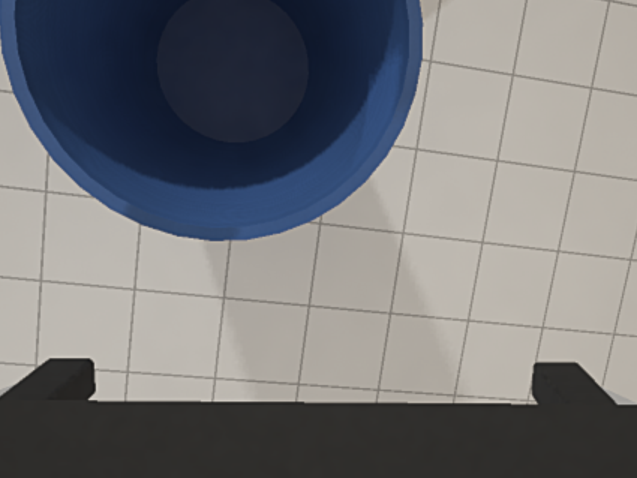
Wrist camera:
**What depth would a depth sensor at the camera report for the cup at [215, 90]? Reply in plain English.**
Roughly 242 millimetres.

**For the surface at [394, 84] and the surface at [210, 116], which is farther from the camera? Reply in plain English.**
Probably the surface at [210, 116].

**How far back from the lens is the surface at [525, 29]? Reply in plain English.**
It's 253 millimetres away.

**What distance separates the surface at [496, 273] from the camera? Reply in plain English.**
Its depth is about 271 millimetres.

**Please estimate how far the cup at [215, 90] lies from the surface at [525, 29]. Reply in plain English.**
The distance is about 122 millimetres.

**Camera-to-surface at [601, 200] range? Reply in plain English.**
The depth is 270 millimetres.

